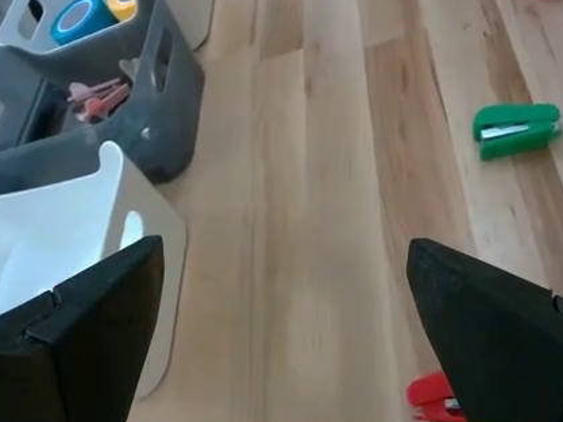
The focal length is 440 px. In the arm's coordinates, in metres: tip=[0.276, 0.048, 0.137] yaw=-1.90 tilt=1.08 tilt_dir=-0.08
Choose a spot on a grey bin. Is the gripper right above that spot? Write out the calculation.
Grey bin: pixel (11, 163)
Where the gripper would land: (394, 391)
Offset right in the image: about -0.217 m
Offset up in the image: about 0.153 m
Image right, in the arm's axes = (cos(yaw), sin(yaw)) = (cos(-1.90), sin(-1.90)) = (-0.323, -0.946)
Image up, in the arm's axes = (-sin(yaw), cos(yaw)) = (0.946, -0.323)
Move = offset right * image right + offset up * image up = -0.217 * (-0.323, -0.946) + 0.153 * (0.946, -0.323) = (0.215, 0.156) m
Goal = tip + move = (0.276, 0.048) + (0.215, 0.156) = (0.491, 0.204) m
Length of the move = sqrt(0.215^2 + 0.156^2) = 0.266 m
Lined up (within 0.02 m)? 0.266 >= 0.02, so no
